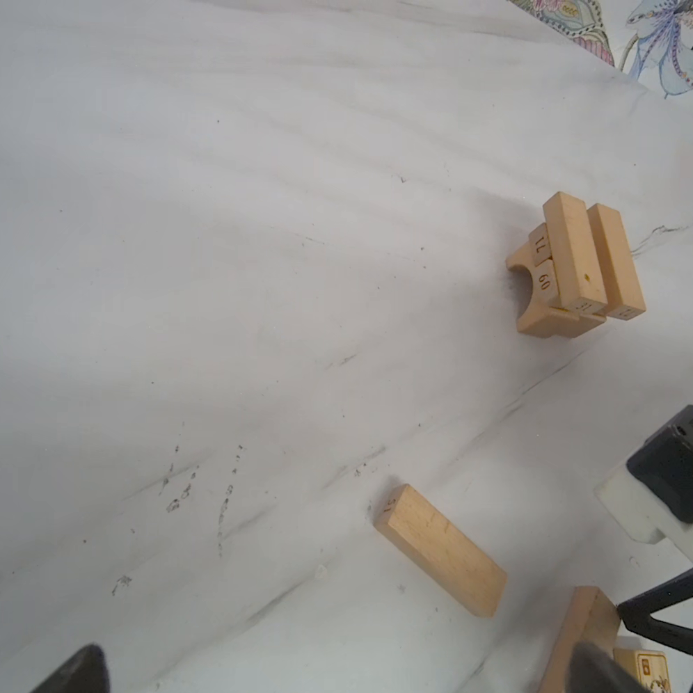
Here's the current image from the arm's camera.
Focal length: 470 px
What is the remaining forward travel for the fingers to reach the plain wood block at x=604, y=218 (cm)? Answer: 28.0 cm
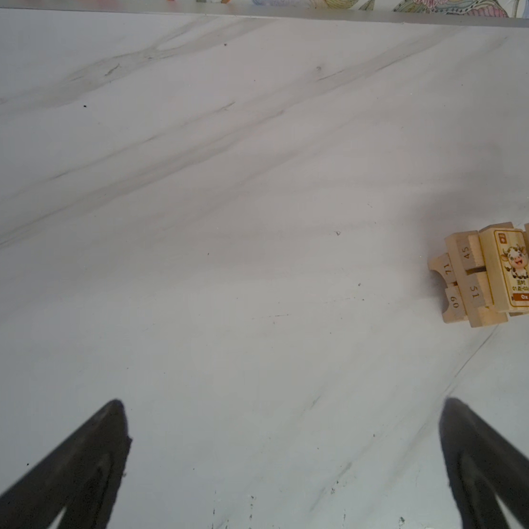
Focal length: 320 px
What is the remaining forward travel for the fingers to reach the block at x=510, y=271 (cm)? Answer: 14.2 cm
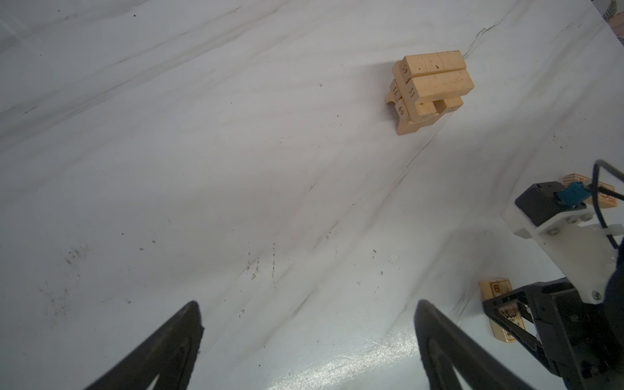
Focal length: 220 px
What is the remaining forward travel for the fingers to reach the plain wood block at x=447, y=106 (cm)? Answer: 21.4 cm
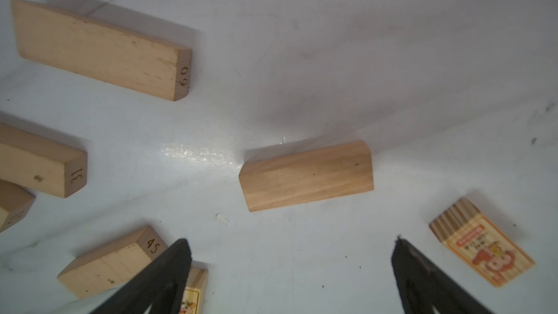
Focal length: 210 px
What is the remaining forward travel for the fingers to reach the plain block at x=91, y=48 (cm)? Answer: 4.4 cm
